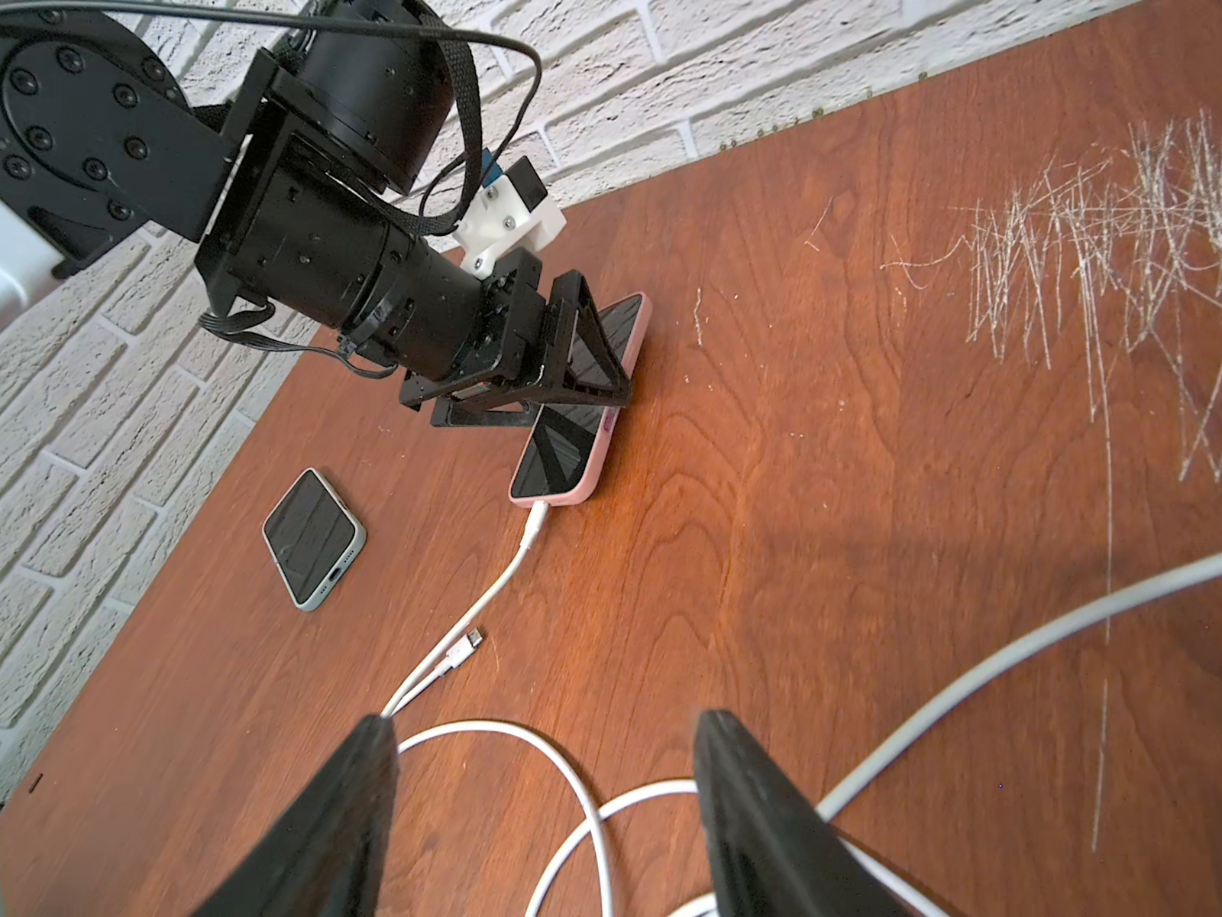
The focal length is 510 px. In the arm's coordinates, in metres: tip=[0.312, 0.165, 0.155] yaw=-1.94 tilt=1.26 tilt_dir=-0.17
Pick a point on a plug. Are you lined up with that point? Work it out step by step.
Plug: pixel (535, 521)
Spot straight below the gripper: (760, 849)
Gap right in the picture: about -0.090 m
Gap up in the picture: about 0.156 m
Picture right, in the arm's axes = (cos(yaw), sin(yaw)) = (cos(-1.94), sin(-1.94)) = (-0.361, -0.933)
Picture up, in the arm's axes = (-sin(yaw), cos(yaw)) = (0.933, -0.361)
Move = gap right * picture right + gap up * picture up = -0.090 * (-0.361, -0.933) + 0.156 * (0.933, -0.361) = (0.178, 0.028) m
Goal = tip + move = (0.312, 0.165) + (0.178, 0.028) = (0.490, 0.193) m
Length of the move = sqrt(0.178^2 + 0.028^2) = 0.180 m
Lined up (within 0.02 m)? 0.180 >= 0.02, so no
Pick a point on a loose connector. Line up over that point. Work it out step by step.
Loose connector: pixel (470, 643)
Spot straight below the gripper: (760, 849)
Gap right in the picture: about -0.140 m
Gap up in the picture: about 0.099 m
Picture right, in the arm's axes = (cos(yaw), sin(yaw)) = (cos(-1.94), sin(-1.94)) = (-0.361, -0.933)
Picture up, in the arm's axes = (-sin(yaw), cos(yaw)) = (0.933, -0.361)
Move = gap right * picture right + gap up * picture up = -0.140 * (-0.361, -0.933) + 0.099 * (0.933, -0.361) = (0.143, 0.095) m
Goal = tip + move = (0.312, 0.165) + (0.143, 0.095) = (0.455, 0.260) m
Length of the move = sqrt(0.143^2 + 0.095^2) = 0.172 m
Lined up already (within 0.02 m)? 0.172 >= 0.02, so no
